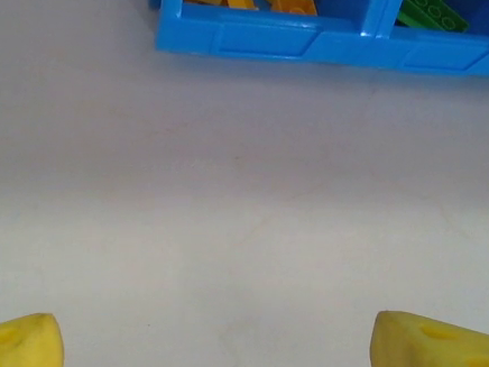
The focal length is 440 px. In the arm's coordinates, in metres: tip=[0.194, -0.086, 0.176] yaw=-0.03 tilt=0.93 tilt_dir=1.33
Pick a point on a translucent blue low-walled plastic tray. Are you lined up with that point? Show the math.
Translucent blue low-walled plastic tray: pixel (321, 43)
Spot straight below the gripper: (135, 365)
Offset right in the image ≈ 0.112 m
Offset up in the image ≈ 0.205 m
Image right, in the arm's axes = (cos(yaw), sin(yaw)) = (cos(-0.03), sin(-0.03)) = (1.000, -0.030)
Image up, in the arm's axes = (-sin(yaw), cos(yaw)) = (0.030, 1.000)
Move = offset right × image right + offset up × image up = 0.112 × (1.000, -0.030) + 0.205 × (0.030, 1.000) = (0.118, 0.202) m
Goal = tip + move = (0.194, -0.086) + (0.118, 0.202) = (0.312, 0.116) m
Distance to move = √(0.118² + 0.202²) = 0.234 m
Lined up (within 0.02 m)? 0.234 ≥ 0.02, so no
